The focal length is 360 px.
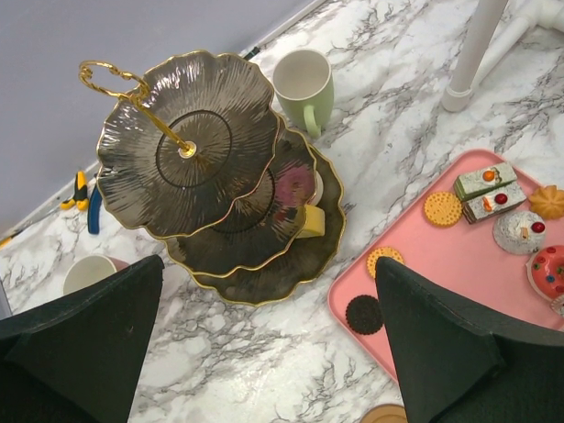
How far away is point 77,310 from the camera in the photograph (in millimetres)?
89

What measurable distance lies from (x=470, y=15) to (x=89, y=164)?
688 millimetres

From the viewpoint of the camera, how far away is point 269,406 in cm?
45.8

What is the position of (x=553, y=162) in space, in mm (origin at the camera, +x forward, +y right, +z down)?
(469, 359, -64)

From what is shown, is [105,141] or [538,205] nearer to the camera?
[105,141]

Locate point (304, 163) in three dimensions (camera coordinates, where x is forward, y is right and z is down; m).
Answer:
(0.393, 0.024, -0.052)

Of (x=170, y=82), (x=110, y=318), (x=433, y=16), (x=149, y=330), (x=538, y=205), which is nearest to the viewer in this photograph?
(x=110, y=318)

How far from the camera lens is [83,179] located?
631mm

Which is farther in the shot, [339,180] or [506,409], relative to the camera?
[339,180]

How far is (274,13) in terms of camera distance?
633 millimetres

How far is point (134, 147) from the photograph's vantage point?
1.062 ft

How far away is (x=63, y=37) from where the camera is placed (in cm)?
47.6

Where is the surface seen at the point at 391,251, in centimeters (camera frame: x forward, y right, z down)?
(47.1, 14.4, 5.3)

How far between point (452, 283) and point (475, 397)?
42.3 cm

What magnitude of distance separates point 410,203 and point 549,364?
46.8 cm

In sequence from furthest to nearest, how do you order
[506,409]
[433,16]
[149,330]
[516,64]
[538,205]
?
[433,16] > [516,64] > [538,205] > [149,330] > [506,409]

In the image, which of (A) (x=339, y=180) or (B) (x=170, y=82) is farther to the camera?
(A) (x=339, y=180)

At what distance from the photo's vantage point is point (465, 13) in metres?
0.566

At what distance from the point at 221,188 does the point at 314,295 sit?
25.4cm

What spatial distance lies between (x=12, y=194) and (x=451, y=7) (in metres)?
0.789

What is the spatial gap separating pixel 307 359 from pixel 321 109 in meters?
0.339

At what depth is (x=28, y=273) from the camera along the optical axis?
1.988ft

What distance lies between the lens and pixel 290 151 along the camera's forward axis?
16.05 inches
